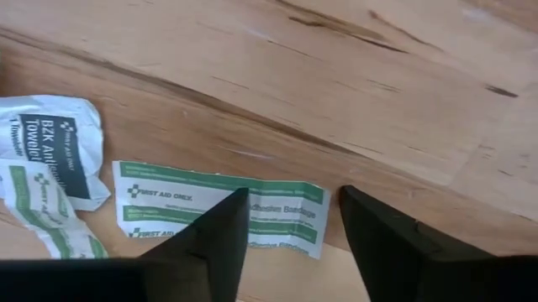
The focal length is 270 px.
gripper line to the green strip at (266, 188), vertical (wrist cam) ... Up: 0.4 inches.
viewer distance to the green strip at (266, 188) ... 3.7 inches.
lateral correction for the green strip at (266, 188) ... Left.
